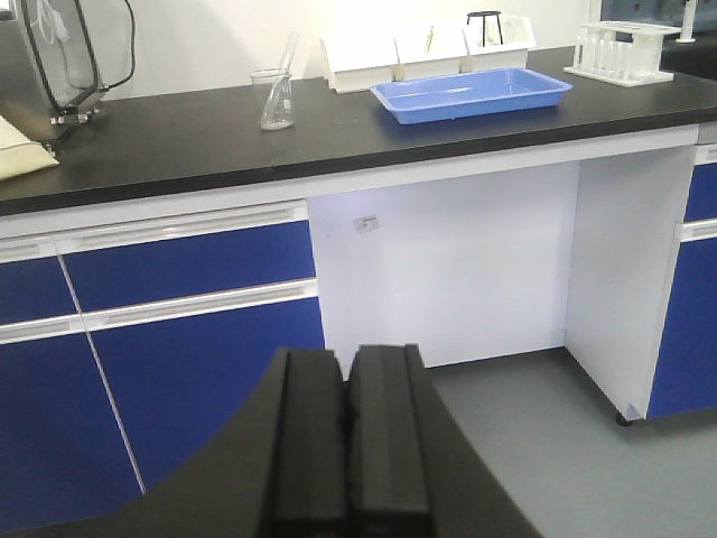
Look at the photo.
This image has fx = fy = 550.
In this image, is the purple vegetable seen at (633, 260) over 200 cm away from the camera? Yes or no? I can't tell, because I don't see any purple vegetable.
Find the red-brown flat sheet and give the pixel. I can't answer that: there isn't a red-brown flat sheet in the photo.
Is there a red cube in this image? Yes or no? no
Estimate depth: the black counter seen at (169, 147). Reply in plain English. Roughly 97.6 cm.
What's the z-distance of the point at (468, 254) from the camera? Reply in plain English. The depth is 137.6 cm.
